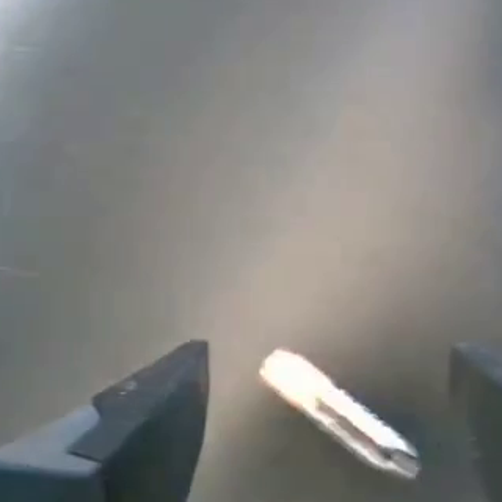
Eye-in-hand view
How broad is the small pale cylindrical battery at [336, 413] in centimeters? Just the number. 1.4
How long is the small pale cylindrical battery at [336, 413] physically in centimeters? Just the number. 6.3
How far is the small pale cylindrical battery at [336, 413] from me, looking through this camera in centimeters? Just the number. 16.9
